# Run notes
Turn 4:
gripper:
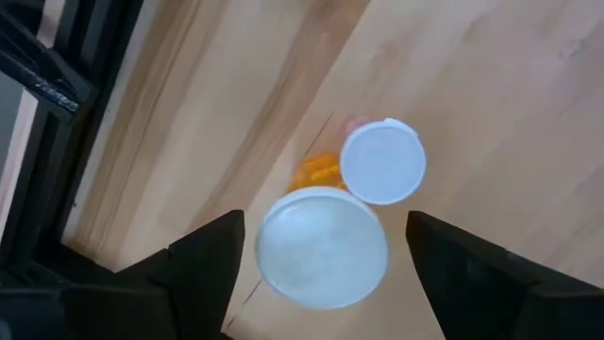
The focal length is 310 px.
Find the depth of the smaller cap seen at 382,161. 11.6 centimetres or so.
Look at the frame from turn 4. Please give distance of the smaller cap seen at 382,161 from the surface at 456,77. My estimate is 6.5 centimetres.
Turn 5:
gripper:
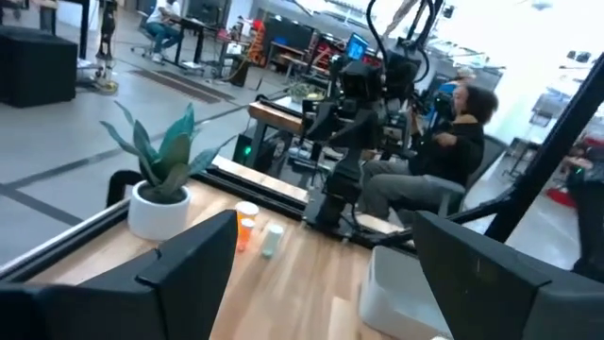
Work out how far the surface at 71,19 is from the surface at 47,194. They're about 318.8 centimetres apart.
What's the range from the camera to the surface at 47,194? Its depth is about 178.7 centimetres.
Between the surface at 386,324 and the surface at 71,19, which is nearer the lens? It looks like the surface at 386,324 is nearer.
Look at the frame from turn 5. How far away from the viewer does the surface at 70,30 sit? About 379.2 centimetres.
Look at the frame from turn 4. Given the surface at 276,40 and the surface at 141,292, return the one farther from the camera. The more distant is the surface at 276,40.
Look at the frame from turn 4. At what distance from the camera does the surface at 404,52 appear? Roughly 14.3 centimetres from the viewpoint.
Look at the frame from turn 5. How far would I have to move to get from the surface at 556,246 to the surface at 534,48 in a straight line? My estimate is 267.9 centimetres.
